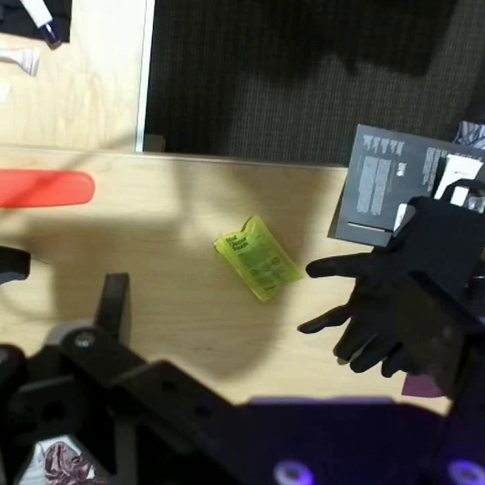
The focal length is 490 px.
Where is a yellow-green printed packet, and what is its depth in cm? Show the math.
Location: (259, 260)
Endpoints: (236, 231), (280, 287)
Span in the image = √((280 - 236)² + (287 - 231)²) = 71 px
Physical span ≈ 8.6 cm
Depth = focal length · physical span / span in the image = 490 · 8.6 / 71 = 59.4 cm
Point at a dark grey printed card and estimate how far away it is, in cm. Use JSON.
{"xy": [377, 182], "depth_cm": 53.9}
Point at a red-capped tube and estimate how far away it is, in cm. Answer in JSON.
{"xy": [5, 56], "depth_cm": 55.8}
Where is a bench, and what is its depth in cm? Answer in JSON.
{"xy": [172, 304], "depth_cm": 60.2}
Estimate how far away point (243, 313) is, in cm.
60.6
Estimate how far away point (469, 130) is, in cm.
126.6
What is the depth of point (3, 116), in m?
0.594
